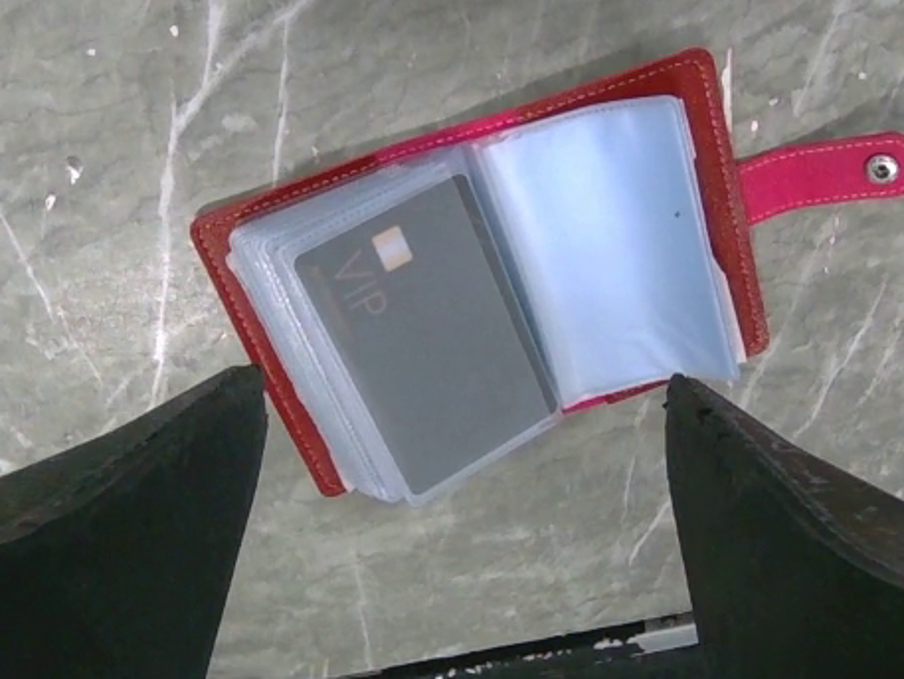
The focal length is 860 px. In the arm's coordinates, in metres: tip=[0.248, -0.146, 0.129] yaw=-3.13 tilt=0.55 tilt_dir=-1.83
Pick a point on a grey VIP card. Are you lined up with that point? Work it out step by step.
Grey VIP card: pixel (404, 278)
Where the gripper would land: (422, 232)
Error right in the picture: about -0.005 m
Error up in the picture: about -0.013 m
Picture right, in the arm's axes = (cos(yaw), sin(yaw)) = (cos(-3.13), sin(-3.13)) = (-1.000, -0.012)
Picture up, in the arm's axes = (-sin(yaw), cos(yaw)) = (0.012, -1.000)
Move = error right * picture right + error up * picture up = -0.005 * (-1.000, -0.012) + (-0.013) * (0.012, -1.000) = (0.005, 0.013) m
Goal = tip + move = (0.248, -0.146) + (0.005, 0.013) = (0.253, -0.133) m
Length of the move = sqrt(0.005^2 + 0.013^2) = 0.014 m
Lined up (within 0.02 m)? 0.014 < 0.02, so yes
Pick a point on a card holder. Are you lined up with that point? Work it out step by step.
Card holder: pixel (479, 282)
Where the gripper would land: (422, 232)
Error right in the picture: about 0.016 m
Error up in the picture: about -0.016 m
Picture right, in the arm's axes = (cos(yaw), sin(yaw)) = (cos(-3.13), sin(-3.13)) = (-1.000, -0.012)
Picture up, in the arm's axes = (-sin(yaw), cos(yaw)) = (0.012, -1.000)
Move = error right * picture right + error up * picture up = 0.016 * (-1.000, -0.012) + (-0.016) * (0.012, -1.000) = (-0.016, 0.016) m
Goal = tip + move = (0.248, -0.146) + (-0.016, 0.016) = (0.232, -0.130) m
Length of the move = sqrt((-0.016)^2 + 0.016^2) = 0.023 m
Lined up (within 0.02 m)? 0.023 >= 0.02, so no
